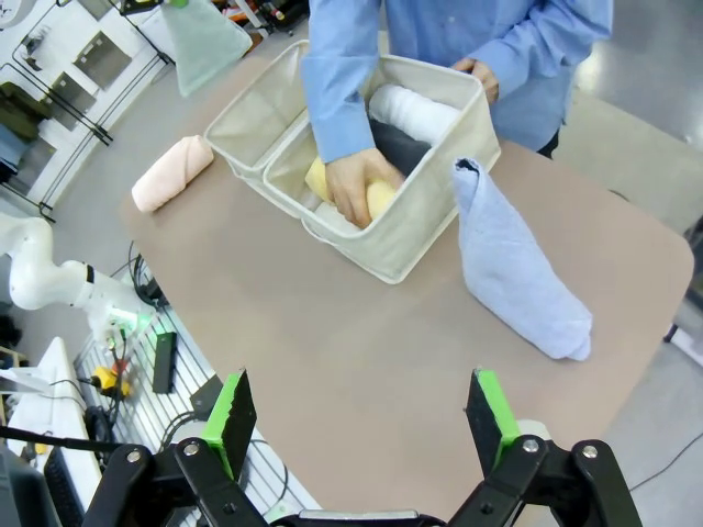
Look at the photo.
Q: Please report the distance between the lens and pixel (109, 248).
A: Pixel (109, 248) sits about 260.5 cm away.
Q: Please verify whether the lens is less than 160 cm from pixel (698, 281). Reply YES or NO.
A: YES
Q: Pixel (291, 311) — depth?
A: 61.8 cm.
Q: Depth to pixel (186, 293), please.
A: 73.4 cm, roughly.
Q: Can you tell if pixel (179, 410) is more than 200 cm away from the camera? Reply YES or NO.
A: NO
